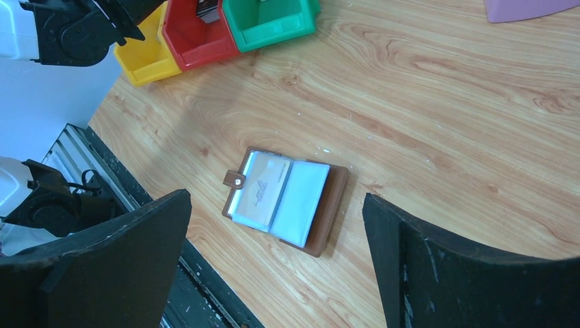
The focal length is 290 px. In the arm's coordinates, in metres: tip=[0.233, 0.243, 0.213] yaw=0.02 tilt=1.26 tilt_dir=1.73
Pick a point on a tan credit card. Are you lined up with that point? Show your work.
Tan credit card: at (267, 174)
Going straight down, the gripper lands at: (361, 236)
Gap right in the picture ≈ -0.111 m
Gap up in the picture ≈ 0.082 m
Picture right, in the arm's axes = (cos(yaw), sin(yaw)) = (cos(0.02), sin(0.02)) = (1.000, 0.020)
Picture up, in the arm's axes = (-sin(yaw), cos(yaw)) = (-0.020, 1.000)
Move = gap right × picture right + gap up × picture up = -0.111 × (1.000, 0.020) + 0.082 × (-0.020, 1.000) = (-0.113, 0.080) m
Goal = tip + move = (0.233, 0.243) + (-0.113, 0.080) = (0.120, 0.323) m
Length of the move = √((-0.113)² + 0.080²) = 0.138 m
Lined up (within 0.02 m)? 0.138 ≥ 0.02, so no
